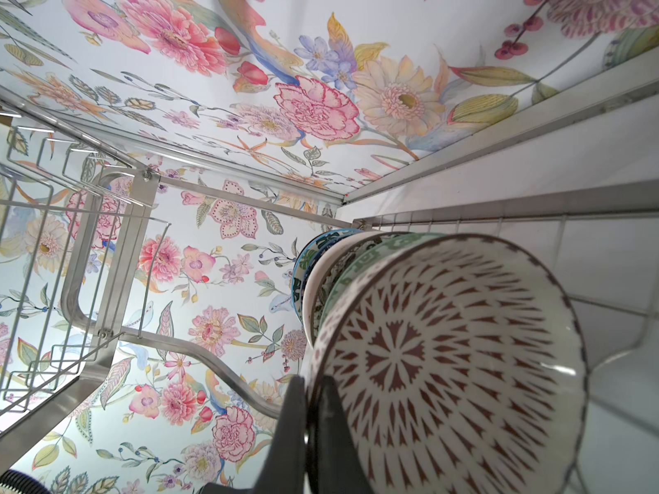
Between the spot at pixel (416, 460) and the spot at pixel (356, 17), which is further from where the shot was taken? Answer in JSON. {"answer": "spot at pixel (356, 17)"}
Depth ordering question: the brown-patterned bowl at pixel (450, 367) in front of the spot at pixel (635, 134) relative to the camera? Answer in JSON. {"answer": true}
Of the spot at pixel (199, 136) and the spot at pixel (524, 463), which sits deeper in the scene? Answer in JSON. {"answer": "spot at pixel (199, 136)"}
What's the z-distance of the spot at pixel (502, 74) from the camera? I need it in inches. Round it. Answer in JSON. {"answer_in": 9}
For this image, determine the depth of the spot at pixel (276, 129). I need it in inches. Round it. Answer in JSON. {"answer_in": 19}
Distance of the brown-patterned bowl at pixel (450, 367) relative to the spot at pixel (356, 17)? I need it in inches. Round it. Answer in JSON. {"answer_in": 10}
